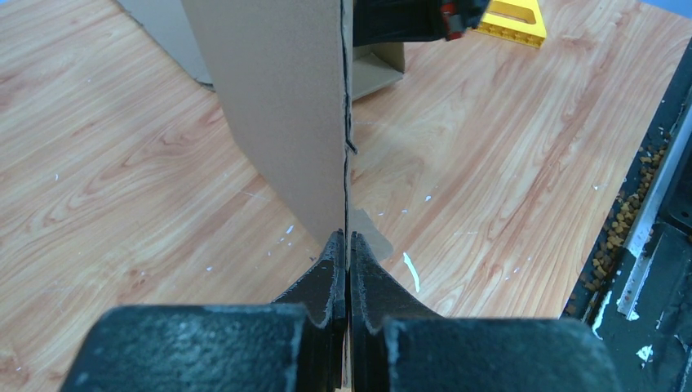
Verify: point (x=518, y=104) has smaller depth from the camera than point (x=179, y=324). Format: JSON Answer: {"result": false}
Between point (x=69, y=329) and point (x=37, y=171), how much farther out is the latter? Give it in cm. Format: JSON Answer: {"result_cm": 6.5}
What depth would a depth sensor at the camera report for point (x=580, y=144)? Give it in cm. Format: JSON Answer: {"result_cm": 36.0}
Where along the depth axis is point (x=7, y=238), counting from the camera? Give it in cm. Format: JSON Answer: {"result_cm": 28.4}
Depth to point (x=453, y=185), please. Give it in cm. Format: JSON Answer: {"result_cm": 32.7}
